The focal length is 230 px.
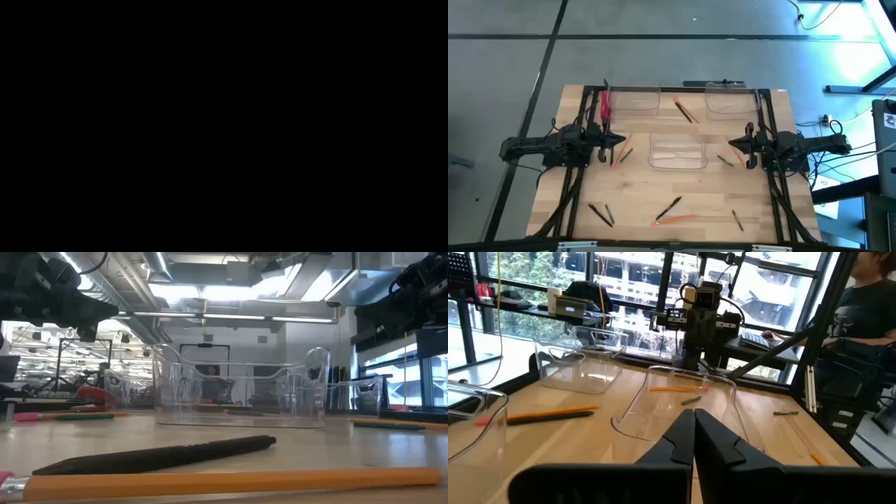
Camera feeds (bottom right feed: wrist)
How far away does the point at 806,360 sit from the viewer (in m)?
0.718

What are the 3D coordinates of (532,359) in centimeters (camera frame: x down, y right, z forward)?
(-5.6, -37.0, 59.1)

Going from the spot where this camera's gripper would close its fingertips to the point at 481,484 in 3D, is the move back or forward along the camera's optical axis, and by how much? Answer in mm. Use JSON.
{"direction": "forward", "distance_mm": 155}

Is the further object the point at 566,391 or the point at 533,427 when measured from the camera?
the point at 566,391

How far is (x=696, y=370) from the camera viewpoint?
0.772 m

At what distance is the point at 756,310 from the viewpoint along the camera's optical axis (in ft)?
11.145

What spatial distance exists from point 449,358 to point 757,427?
12.456 ft

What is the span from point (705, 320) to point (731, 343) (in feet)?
1.961

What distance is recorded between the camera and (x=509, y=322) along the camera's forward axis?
11.163 ft

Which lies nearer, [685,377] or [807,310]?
[685,377]

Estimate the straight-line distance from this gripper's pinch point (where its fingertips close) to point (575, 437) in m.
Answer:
0.323

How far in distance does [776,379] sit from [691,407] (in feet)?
1.521

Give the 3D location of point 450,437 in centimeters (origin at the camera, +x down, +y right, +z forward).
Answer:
(8.3, -32.4, 32.6)

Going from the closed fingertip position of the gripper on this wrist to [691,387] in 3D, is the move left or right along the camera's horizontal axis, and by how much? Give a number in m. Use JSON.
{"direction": "right", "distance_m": 0.041}

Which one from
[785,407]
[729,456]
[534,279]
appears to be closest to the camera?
[729,456]

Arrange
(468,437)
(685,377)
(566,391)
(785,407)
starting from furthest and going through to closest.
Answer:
(685,377) → (785,407) → (566,391) → (468,437)

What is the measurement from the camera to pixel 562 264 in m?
3.454

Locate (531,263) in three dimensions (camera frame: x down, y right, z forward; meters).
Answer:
(-1.846, -2.227, 3.506)

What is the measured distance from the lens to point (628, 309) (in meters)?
3.392

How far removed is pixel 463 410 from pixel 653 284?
323.3 cm

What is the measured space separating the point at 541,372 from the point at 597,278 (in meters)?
3.258

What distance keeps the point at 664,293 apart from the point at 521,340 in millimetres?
3425

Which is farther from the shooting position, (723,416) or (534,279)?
(534,279)

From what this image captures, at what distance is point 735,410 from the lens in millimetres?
582

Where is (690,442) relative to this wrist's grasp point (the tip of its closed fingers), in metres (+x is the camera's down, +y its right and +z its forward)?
(0.000, -0.005, -0.040)

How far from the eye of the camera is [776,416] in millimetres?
589

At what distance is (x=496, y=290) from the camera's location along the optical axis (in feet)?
8.664
